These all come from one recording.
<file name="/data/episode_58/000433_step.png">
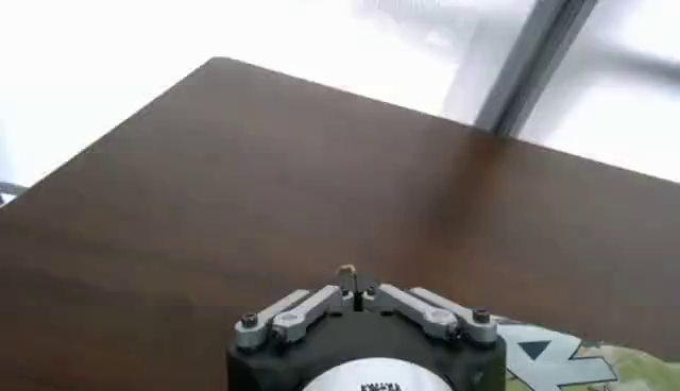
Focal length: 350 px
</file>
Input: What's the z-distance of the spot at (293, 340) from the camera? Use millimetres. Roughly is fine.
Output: approximately 120 mm
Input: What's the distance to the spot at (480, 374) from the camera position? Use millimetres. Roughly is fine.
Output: approximately 109 mm
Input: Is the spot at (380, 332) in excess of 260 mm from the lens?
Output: no
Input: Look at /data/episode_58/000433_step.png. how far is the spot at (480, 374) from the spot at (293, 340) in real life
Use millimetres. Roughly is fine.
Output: approximately 62 mm
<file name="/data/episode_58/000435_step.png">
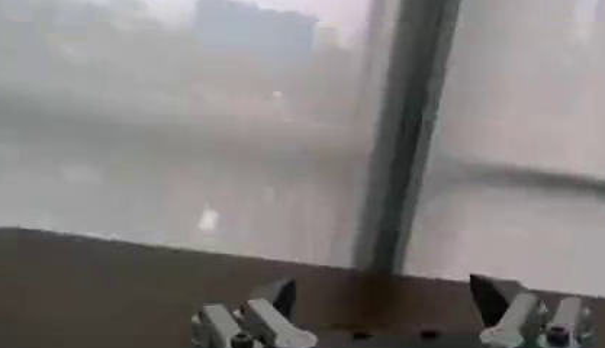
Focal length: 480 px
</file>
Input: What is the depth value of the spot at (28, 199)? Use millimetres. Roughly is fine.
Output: approximately 583 mm
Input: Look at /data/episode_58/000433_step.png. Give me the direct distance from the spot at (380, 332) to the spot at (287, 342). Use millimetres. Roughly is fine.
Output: approximately 33 mm
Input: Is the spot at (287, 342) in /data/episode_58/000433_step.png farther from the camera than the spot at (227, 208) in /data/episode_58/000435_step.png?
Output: no
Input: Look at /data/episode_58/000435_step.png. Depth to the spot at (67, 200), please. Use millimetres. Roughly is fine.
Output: approximately 584 mm
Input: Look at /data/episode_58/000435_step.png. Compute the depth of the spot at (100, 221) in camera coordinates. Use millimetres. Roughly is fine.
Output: approximately 589 mm
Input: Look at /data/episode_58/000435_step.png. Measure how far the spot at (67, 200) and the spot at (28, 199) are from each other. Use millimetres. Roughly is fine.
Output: approximately 41 mm
